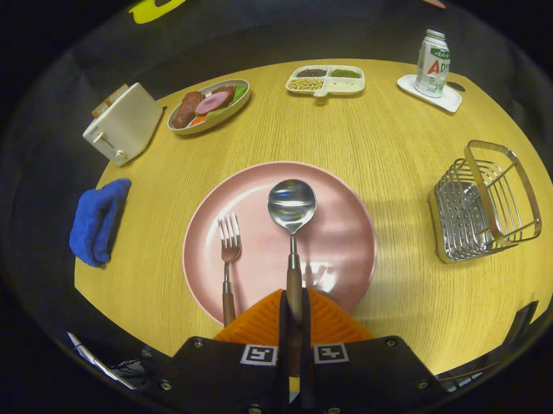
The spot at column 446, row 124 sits 8.7 inches from the camera.
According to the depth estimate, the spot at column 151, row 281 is 9.9 inches from the camera.
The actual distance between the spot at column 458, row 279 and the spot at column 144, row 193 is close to 20.4 inches.
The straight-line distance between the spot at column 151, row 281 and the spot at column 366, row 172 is 14.3 inches.
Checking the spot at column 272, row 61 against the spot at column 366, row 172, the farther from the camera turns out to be the spot at column 272, row 61.
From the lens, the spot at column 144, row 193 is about 13.0 inches away.
